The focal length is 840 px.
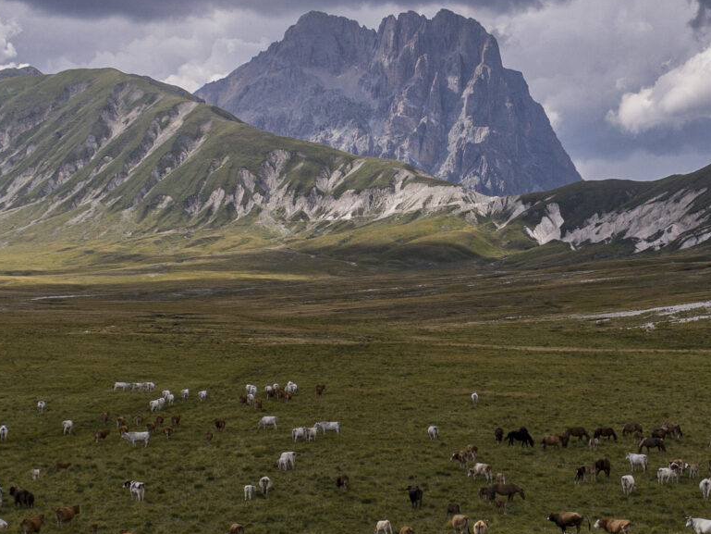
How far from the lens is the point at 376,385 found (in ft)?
237

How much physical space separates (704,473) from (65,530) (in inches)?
1230

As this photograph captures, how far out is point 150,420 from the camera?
59.9 meters

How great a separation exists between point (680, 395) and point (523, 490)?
2866 cm

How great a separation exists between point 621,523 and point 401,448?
17.7 metres

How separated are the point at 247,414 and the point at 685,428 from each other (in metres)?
30.3

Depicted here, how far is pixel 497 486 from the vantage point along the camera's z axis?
4006 cm

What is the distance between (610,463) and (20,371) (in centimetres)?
5752

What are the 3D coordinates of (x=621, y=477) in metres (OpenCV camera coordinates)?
(14.40, 11.29, 42.45)

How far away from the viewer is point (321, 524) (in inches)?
1469

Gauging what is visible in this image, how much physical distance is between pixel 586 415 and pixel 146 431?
2921cm

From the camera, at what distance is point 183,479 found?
45280 mm

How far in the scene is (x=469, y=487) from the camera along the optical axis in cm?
4171

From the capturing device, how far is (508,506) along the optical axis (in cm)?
3883

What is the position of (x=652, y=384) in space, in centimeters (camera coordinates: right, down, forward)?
(2597, 1043, 6869)

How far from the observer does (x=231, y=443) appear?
52585 mm

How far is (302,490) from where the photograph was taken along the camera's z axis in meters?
42.3

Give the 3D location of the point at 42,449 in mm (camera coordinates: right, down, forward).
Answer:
(-17499, 11029, 52624)
